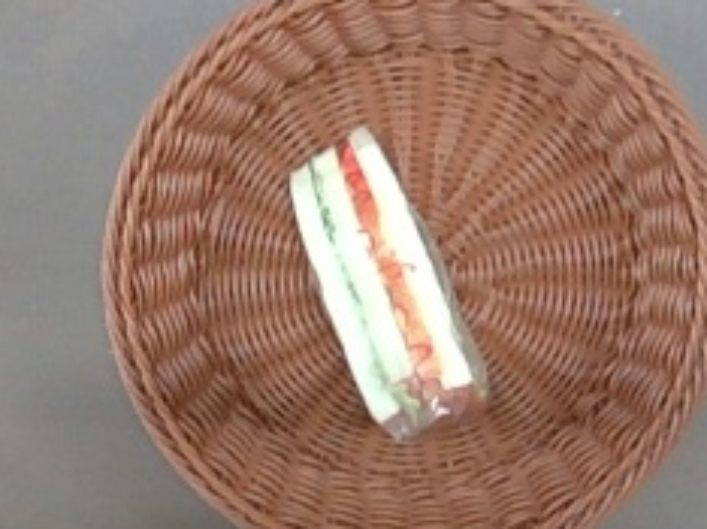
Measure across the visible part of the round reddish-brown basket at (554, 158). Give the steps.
True size ≈ 29.0 cm
Edges: (139, 129), (693, 406)
Size in the image = √((693 - 139)² + (406 - 129)²) = 619 px
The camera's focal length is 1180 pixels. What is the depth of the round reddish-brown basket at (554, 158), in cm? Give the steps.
Depth = focal length × true size / size in the image = 1180 × 29.0 / 619 = 55.3 cm
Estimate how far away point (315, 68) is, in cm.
56.7
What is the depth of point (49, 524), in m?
0.638
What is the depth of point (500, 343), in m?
0.597
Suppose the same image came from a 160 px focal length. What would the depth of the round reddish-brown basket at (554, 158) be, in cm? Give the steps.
Depth = focal length × true size / size in the image = 160 × 29.0 / 619 = 7.5 cm
